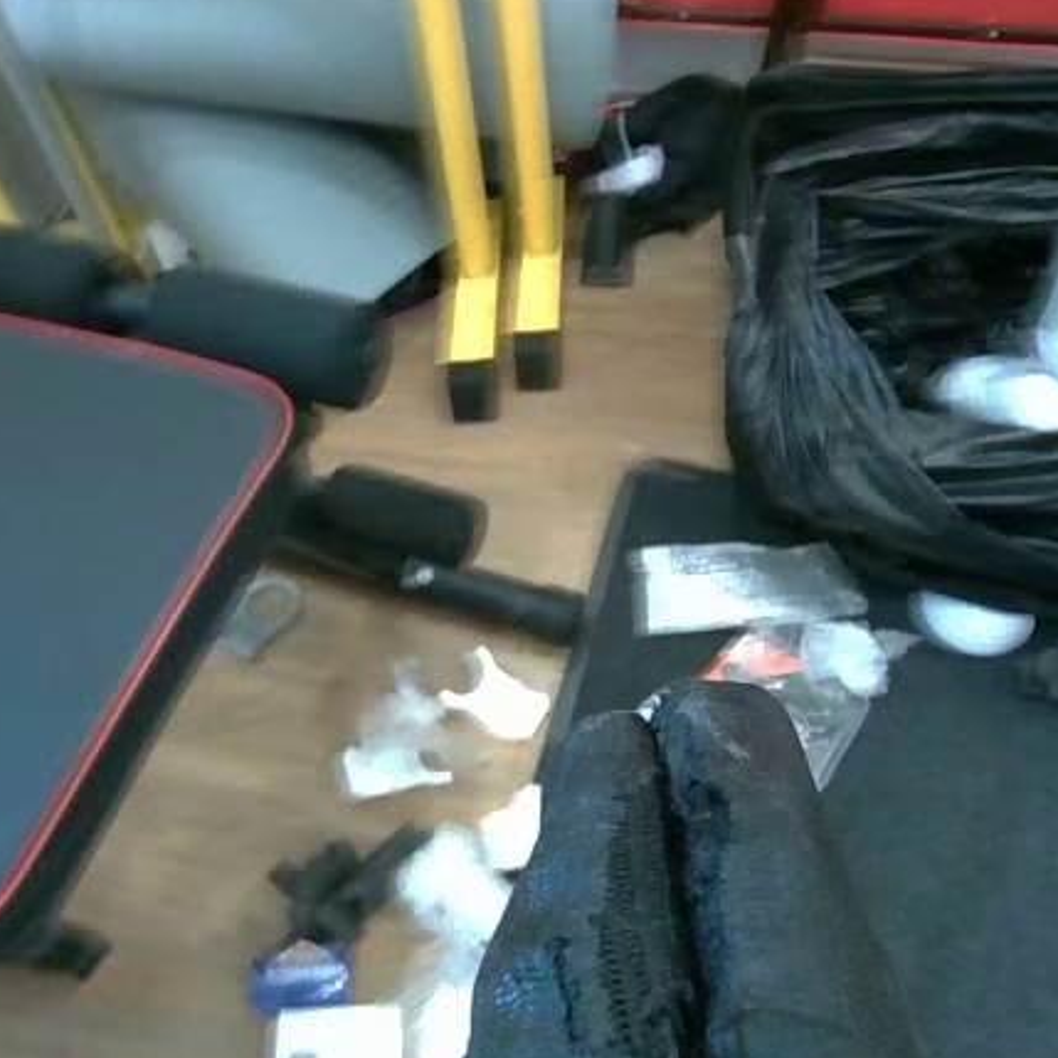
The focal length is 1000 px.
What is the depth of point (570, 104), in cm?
97.9
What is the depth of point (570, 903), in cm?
7.0
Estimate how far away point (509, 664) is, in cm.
85.9
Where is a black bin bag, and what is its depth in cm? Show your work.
Position in the image: (901, 210)
Opposite edges: (1037, 71), (1044, 612)
Size in pixels = √((1044 − 1037)² + (612 − 71)²) = 541 px
Real size ≈ 45.2 cm
Depth = focal length × real size ÷ size in pixels = 1000 × 45.2 ÷ 541 = 83.5 cm
